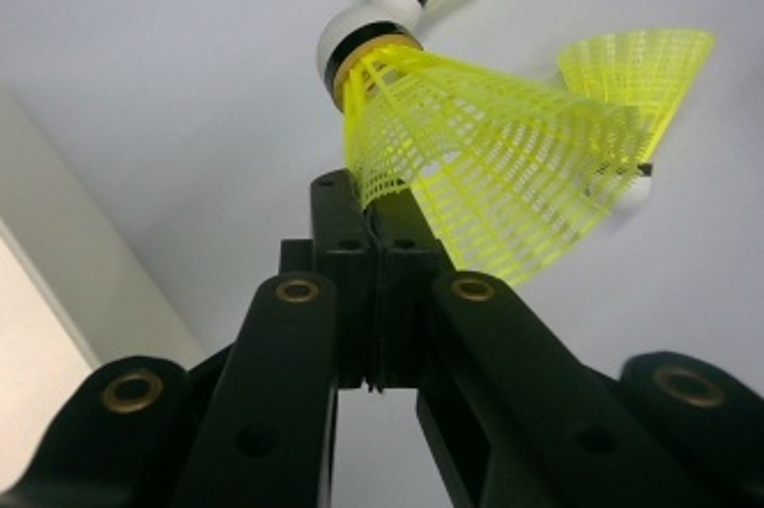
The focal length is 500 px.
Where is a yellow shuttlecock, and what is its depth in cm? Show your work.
Location: (633, 67)
Edges: (583, 41), (683, 98)
Span in the image = √((683 − 583)² + (98 − 41)²) = 115 px
Physical span ≈ 5.2 cm
Distance = focal length × physical span ÷ span in the image = 500 × 5.2 ÷ 115 = 22.6 cm
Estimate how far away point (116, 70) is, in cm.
25.7
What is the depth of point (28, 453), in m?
0.218
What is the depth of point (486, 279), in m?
0.084
